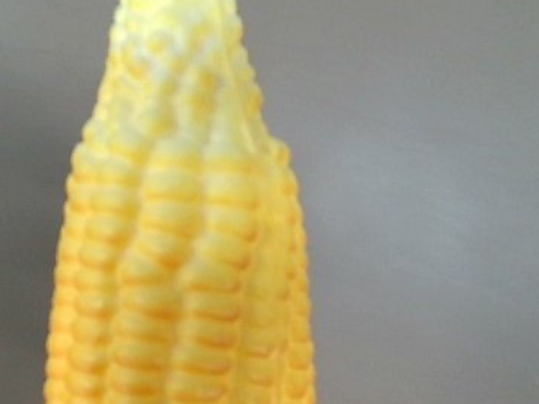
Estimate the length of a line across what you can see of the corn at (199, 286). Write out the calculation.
Physical size ≈ 4.6 cm
Edges: (56, 286), (307, 286)
Size in pixels = 307 − 56 = 251 px
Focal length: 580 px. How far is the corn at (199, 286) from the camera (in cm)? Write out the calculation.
Depth = focal length × physical size ÷ size in pixels = 580 × 4.6 ÷ 251 = 10.6 cm
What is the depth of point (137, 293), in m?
0.098
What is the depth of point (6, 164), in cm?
35.5
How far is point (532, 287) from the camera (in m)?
0.357
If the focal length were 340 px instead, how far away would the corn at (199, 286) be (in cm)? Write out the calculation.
Depth = focal length × physical size ÷ size in pixels = 340 × 4.6 ÷ 251 = 6.2 cm
